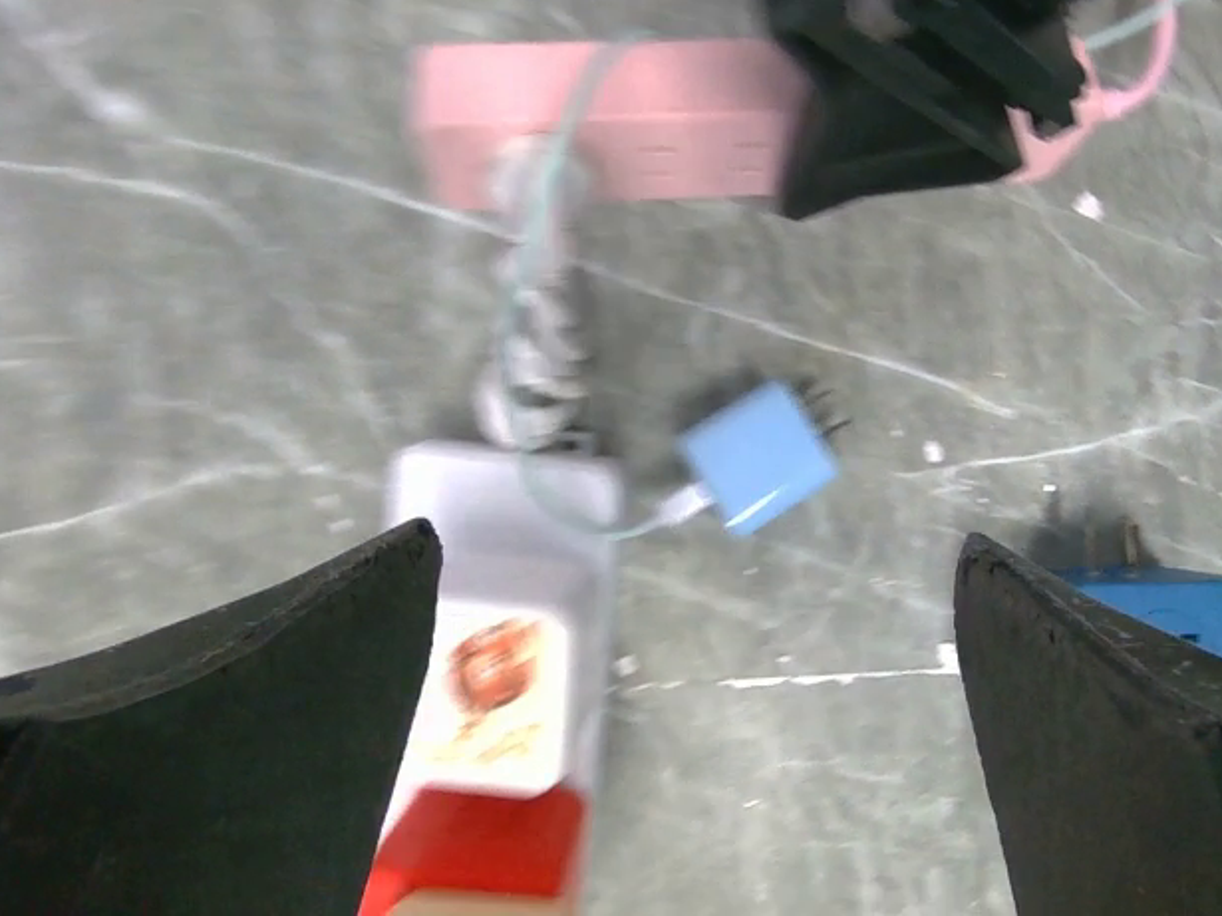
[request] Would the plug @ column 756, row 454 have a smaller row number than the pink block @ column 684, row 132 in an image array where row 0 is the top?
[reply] no
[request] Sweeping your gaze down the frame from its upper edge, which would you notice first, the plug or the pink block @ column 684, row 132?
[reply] the pink block
